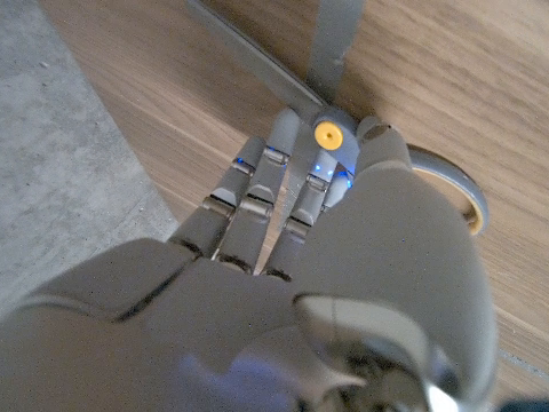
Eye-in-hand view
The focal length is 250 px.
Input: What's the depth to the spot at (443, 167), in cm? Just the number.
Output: 11
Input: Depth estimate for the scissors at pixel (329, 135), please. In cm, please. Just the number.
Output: 12
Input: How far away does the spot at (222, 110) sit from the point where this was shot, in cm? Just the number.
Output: 17
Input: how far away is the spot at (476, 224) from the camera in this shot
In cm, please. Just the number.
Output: 12
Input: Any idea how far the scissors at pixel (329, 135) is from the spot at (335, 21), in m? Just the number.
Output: 0.04
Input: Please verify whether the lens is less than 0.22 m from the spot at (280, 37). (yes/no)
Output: Yes.
